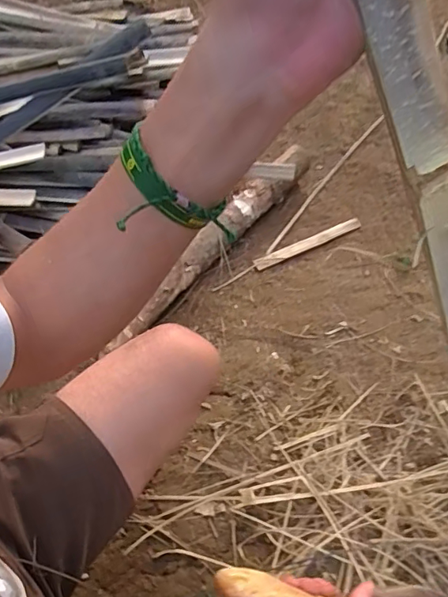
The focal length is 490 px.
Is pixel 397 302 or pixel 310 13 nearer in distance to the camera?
pixel 310 13

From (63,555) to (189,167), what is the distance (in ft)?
1.454

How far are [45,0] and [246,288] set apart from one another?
40.91 inches

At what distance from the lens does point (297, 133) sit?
4.233ft

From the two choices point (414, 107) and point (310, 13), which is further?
point (414, 107)

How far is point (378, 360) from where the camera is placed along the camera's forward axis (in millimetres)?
949

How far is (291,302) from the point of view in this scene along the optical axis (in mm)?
1008

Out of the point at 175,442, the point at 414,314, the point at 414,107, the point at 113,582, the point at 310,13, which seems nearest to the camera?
the point at 310,13

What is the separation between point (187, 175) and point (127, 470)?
0.365 metres

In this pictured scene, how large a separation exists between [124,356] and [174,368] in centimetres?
6.4

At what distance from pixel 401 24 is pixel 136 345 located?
398mm

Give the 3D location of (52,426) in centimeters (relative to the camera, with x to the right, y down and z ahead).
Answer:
(-19.3, 14.3, 51.9)

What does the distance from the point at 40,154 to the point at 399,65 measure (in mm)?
776

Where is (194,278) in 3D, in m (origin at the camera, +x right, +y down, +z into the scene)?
(-0.061, -0.031, 0.987)

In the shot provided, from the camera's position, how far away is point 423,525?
770mm

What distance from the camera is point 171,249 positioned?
31.2cm

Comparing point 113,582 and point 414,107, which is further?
point 113,582

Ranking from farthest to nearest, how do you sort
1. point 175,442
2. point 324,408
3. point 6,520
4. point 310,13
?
point 324,408
point 175,442
point 6,520
point 310,13

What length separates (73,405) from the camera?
1.744ft

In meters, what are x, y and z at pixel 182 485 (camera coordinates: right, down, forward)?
(-0.070, 0.315, 0.782)

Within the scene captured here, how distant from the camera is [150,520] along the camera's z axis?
74.4cm

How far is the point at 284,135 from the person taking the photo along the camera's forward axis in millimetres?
1269

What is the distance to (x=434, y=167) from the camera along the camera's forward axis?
0.322 metres
